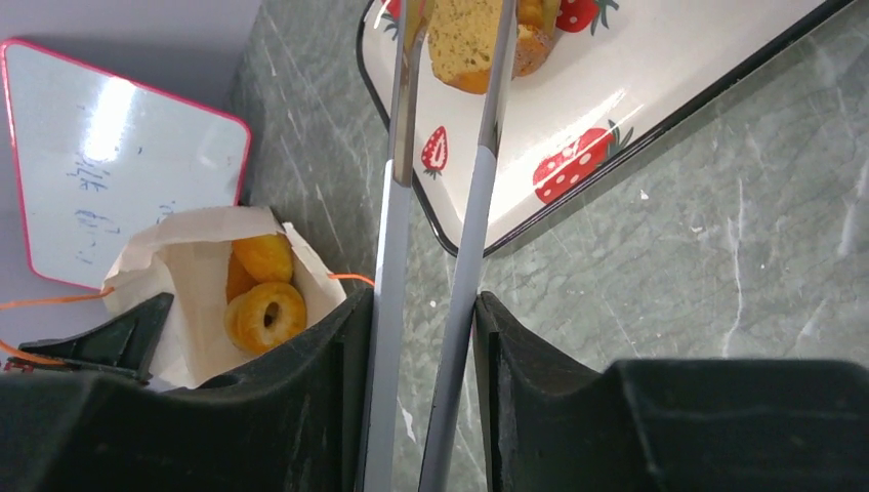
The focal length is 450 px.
[request] How far must I translate sideways so my jaws align with the brown speckled loaf chunk at (462, 30)? Reply in plain English.
[reply] My estimate is 1.8 cm to the right.
[request] How far must I translate sideways so my jaws align with the strawberry tray at (647, 56)? Reply in plain English.
[reply] My estimate is 12.5 cm to the right.
[request] How far must I translate sideways so my jaws align with the paper bag at (173, 260)? Reply in plain English.
[reply] My estimate is 27.8 cm to the left.
[request] how far is the paper bag at (173, 260) in front of gripper along the direction its pointing
Reply in plain English.
[reply] Roughly 20.3 cm.
[request] What is the forward (approach-axis) distance from the jaw tips to the strawberry tray at (647, 56)? Reply in plain English.
[reply] Approx. 16.9 cm.
